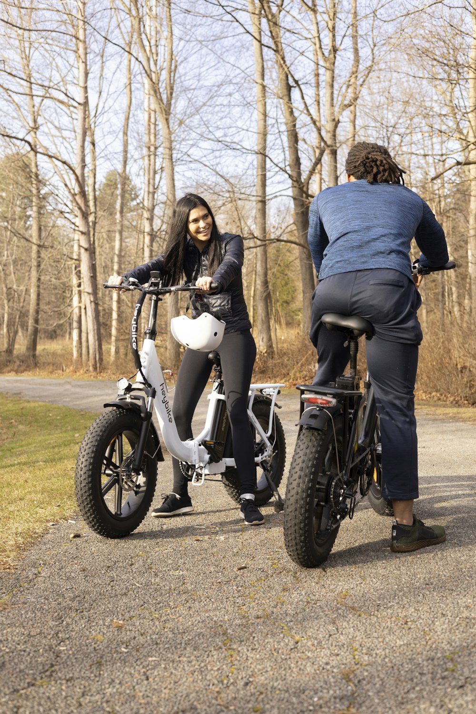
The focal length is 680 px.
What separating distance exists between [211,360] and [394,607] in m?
2.10

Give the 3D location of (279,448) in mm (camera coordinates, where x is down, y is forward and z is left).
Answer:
(673, 5004, -307)

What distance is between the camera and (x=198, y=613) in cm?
285

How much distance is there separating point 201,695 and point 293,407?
945 centimetres

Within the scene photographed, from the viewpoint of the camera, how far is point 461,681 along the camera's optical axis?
2.17 m

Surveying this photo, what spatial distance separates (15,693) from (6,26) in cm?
2026

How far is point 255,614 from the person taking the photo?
111 inches

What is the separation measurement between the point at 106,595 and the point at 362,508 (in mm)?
2095

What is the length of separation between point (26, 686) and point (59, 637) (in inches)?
15.2

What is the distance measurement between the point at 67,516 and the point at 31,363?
2664cm

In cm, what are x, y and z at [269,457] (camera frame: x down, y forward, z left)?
(71, 479, -22)

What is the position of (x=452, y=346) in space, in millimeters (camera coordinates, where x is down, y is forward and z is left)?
(-184, 12500, -3955)

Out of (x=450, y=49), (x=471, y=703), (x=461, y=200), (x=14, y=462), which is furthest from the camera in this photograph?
(x=461, y=200)

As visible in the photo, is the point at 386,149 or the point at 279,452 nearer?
the point at 386,149

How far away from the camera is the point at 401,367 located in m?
3.49

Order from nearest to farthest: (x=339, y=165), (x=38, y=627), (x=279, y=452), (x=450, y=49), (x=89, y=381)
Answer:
(x=38, y=627) → (x=279, y=452) → (x=450, y=49) → (x=339, y=165) → (x=89, y=381)

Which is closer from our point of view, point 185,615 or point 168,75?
point 185,615

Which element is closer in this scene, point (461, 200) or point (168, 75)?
point (168, 75)

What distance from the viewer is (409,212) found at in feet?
11.6

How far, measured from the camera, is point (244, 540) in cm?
394

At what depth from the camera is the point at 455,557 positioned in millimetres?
3441

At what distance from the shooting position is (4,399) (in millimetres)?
15680

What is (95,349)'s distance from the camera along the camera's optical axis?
78.7 feet
